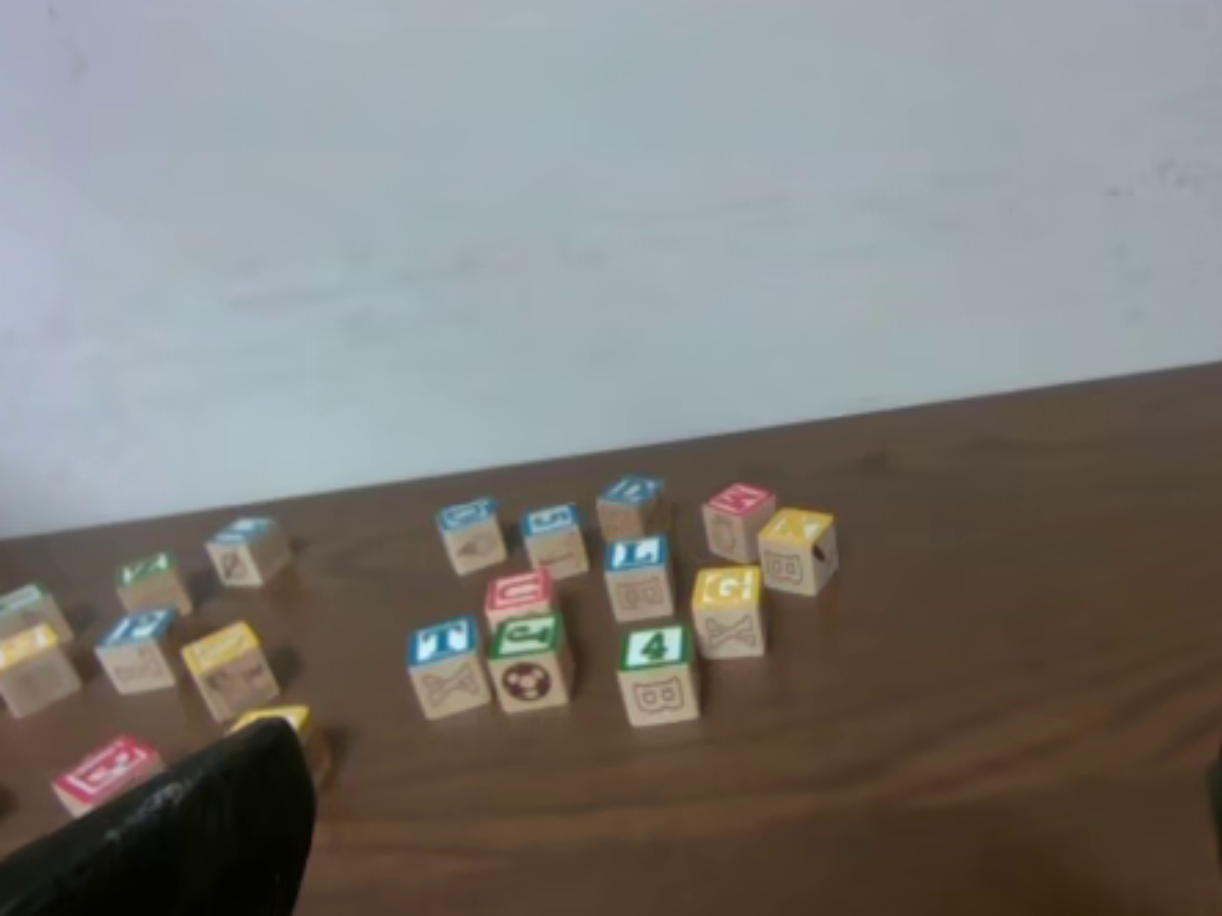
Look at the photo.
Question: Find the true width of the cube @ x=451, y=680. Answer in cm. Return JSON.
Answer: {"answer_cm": 3.2}

